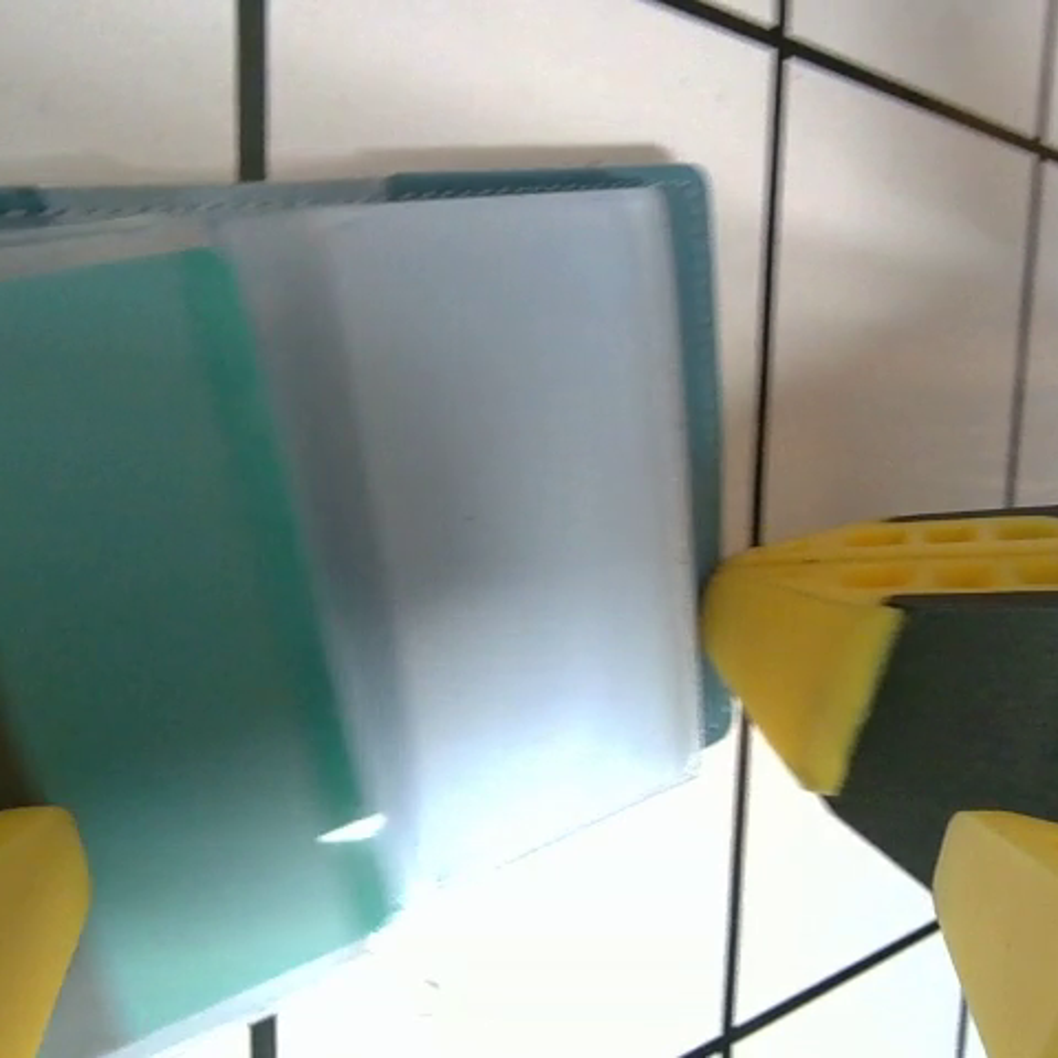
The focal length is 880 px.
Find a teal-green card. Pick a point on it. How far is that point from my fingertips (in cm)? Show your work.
Where the fingertips would meet: at (511, 851), depth ~ 9.4 cm
Teal-green card: at (62, 618), depth ~ 9.5 cm
Ahead = object depth - fingertip depth = 9.5 - 9.4 = 0.1 cm
Right of the fingertips ~ -4.9 cm
Down from the fingertips ~ -2.5 cm
Total distance = sqrt(ahead**2 + right**2 + down**2) = sqrt(0.1**2 + (-4.9)**2 + (-2.5)**2) = 5.5 cm
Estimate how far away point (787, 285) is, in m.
0.168
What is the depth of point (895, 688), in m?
0.126
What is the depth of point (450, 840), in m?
0.129
